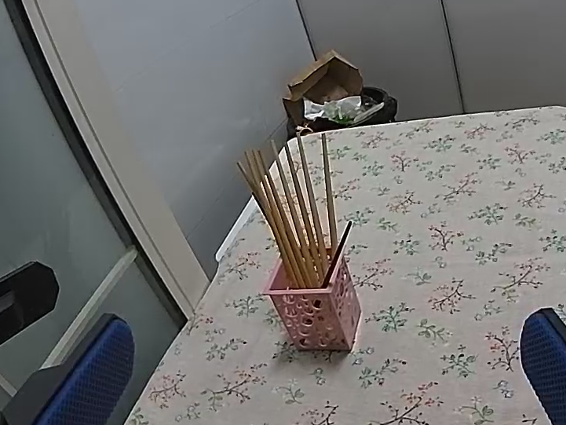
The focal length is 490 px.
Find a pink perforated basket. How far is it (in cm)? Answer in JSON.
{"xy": [321, 318], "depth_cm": 51.1}
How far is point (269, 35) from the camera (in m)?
1.17
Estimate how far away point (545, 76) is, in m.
1.19
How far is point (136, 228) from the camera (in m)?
0.59
